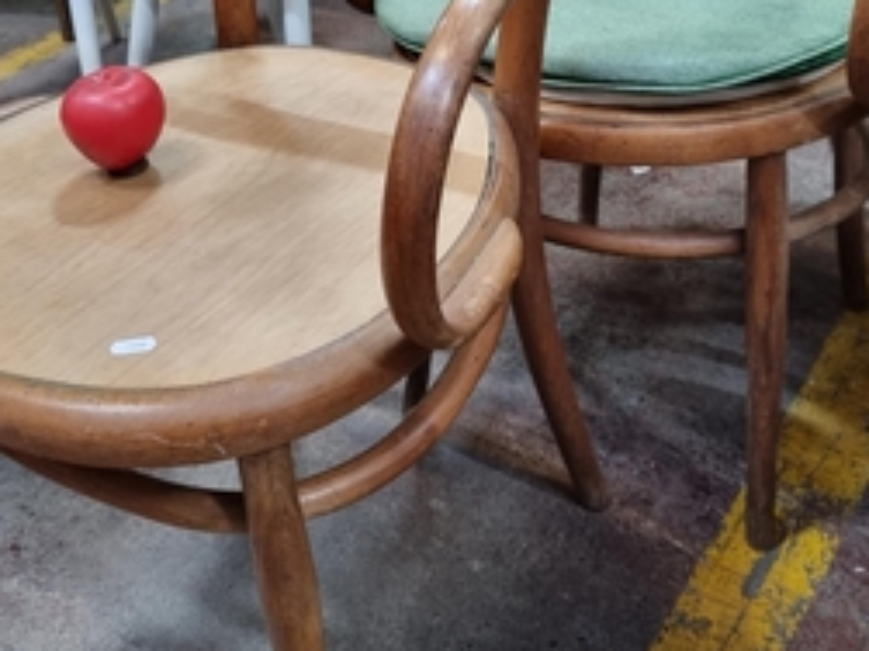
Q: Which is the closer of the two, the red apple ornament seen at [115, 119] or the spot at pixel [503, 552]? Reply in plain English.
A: Of the two, the red apple ornament seen at [115, 119] and the spot at pixel [503, 552], the one nearest the camera is the red apple ornament seen at [115, 119].
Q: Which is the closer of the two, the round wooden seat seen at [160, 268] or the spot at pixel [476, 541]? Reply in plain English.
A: Of the two, the round wooden seat seen at [160, 268] and the spot at pixel [476, 541], the one nearest the camera is the round wooden seat seen at [160, 268].
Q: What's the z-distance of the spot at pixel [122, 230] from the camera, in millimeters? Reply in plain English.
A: Looking through the camera, the spot at pixel [122, 230] is about 986 millimeters away.
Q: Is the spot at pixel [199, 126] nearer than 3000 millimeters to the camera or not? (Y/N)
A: Y
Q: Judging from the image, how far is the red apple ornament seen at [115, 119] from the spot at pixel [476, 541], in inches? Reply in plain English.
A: The vector from the red apple ornament seen at [115, 119] to the spot at pixel [476, 541] has a length of 21.7 inches.
